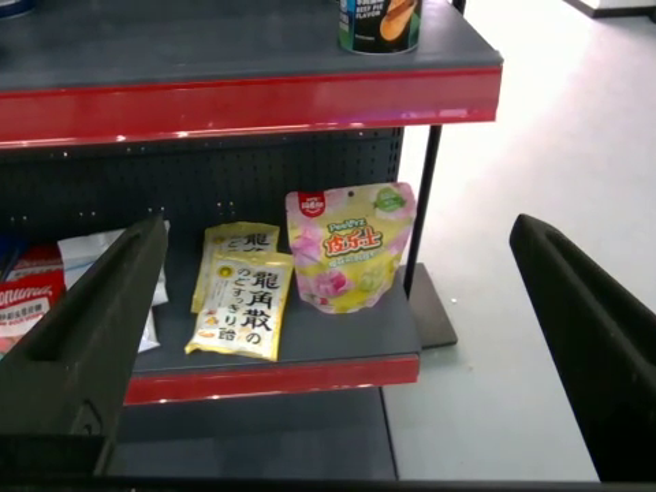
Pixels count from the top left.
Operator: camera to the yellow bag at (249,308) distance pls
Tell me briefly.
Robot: Its depth is about 667 millimetres.
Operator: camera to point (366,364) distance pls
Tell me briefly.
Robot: 637 millimetres, roughly.
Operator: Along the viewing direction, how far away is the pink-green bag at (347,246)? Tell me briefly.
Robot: 617 millimetres or so.
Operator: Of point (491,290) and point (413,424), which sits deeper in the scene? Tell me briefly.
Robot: Point (491,290) is further away.
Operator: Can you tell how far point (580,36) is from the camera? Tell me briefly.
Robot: Close to 2619 millimetres.
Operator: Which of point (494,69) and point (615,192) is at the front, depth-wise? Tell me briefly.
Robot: It looks like point (494,69) is nearer.
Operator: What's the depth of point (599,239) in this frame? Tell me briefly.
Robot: The camera is 1602 millimetres from point (599,239).
